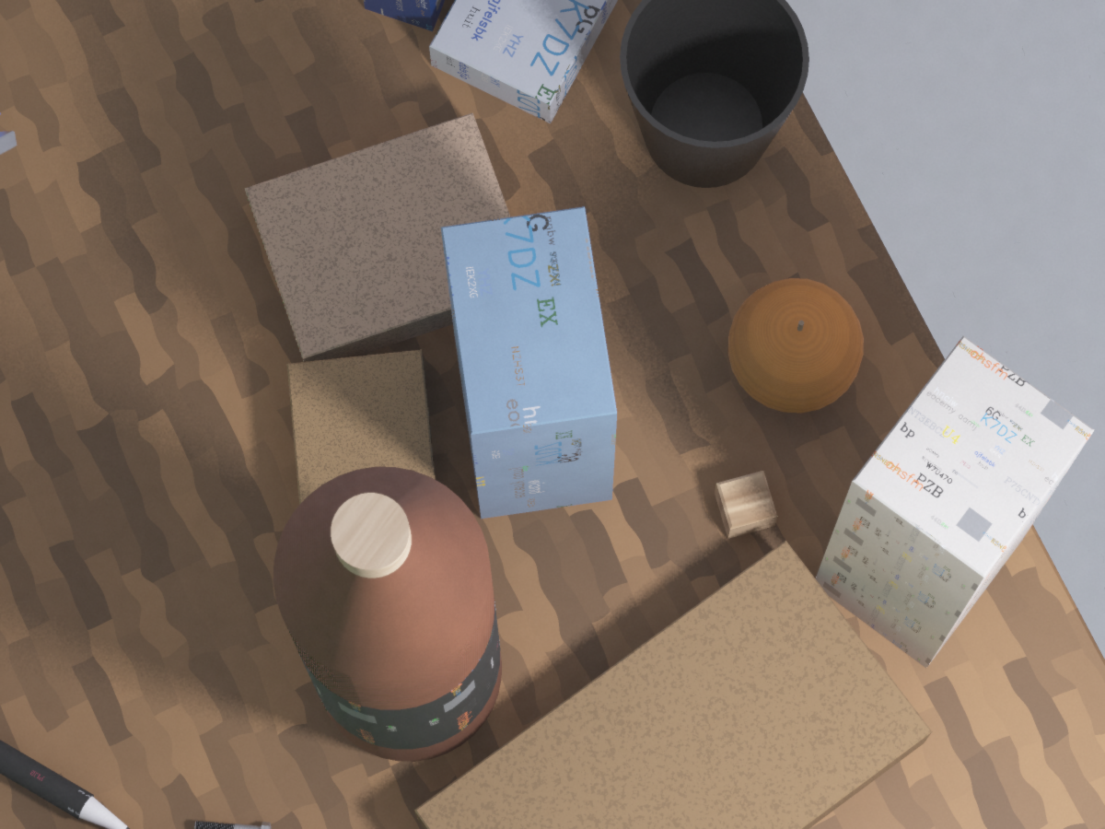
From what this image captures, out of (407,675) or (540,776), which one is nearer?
(407,675)

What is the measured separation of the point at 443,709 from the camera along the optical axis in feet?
4.590

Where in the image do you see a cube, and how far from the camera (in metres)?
(745, 504), 1.522 metres

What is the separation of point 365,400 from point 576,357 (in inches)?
6.94

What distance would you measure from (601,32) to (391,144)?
0.126 meters

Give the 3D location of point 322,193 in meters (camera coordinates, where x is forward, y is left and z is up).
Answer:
(1.556, 0.111, 0.107)

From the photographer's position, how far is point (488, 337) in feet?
4.562

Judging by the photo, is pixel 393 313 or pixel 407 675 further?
pixel 393 313

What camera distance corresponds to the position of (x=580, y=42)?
1.574m

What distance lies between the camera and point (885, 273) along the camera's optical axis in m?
1.574

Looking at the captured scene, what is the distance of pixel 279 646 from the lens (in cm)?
153.0

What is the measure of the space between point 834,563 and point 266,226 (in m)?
0.322

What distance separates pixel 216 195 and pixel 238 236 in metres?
0.024

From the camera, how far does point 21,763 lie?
1503 millimetres

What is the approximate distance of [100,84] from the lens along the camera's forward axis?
1.600 meters

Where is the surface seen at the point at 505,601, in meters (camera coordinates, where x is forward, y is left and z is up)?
(1.535, 0.023, -0.089)

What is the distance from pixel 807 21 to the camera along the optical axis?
7.567 ft

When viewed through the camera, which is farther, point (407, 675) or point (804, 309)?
point (804, 309)
